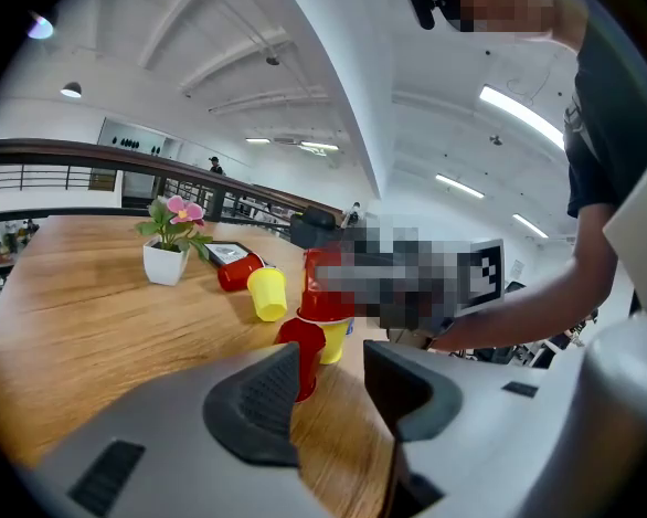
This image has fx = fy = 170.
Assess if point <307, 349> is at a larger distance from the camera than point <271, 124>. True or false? False
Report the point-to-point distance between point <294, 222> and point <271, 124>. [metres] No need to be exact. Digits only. 4.7
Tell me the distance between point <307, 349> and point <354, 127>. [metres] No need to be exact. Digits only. 2.3
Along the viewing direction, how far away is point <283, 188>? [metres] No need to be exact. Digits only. 5.3
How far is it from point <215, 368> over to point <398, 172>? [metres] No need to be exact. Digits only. 5.4
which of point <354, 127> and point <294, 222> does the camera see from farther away point <354, 127>
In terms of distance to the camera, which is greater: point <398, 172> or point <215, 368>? point <398, 172>
